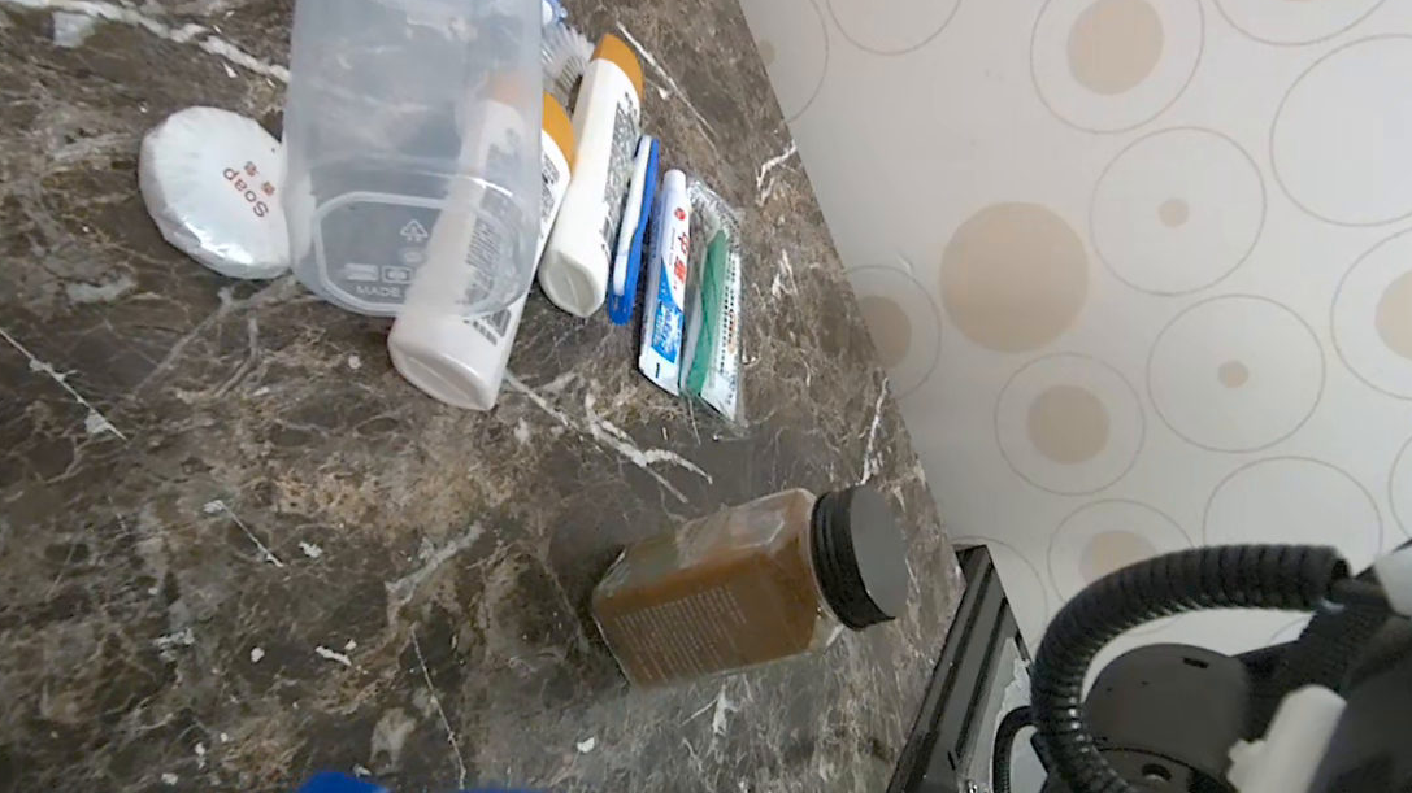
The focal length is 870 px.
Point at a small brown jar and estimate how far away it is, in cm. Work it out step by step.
Position in the image: (748, 584)
Edge pixels: (602, 634), (904, 536)
Size in the image = √((904 − 602)² + (634 − 536)²) = 318 px
Physical size ≈ 11.1 cm
Distance = focal length × physical size / size in the image = 870 × 11.1 / 318 = 30.4 cm
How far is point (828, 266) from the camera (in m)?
0.606
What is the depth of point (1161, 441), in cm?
63.3
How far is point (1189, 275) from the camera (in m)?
0.597
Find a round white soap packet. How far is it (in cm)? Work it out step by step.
Position in the image: (212, 162)
Edge pixels: (209, 108), (218, 272)
Size in the image = √((218 − 209)² + (272 − 108)²) = 164 px
Physical size ≈ 4.4 cm
Distance = focal length × physical size / size in the image = 870 × 4.4 / 164 = 23.3 cm
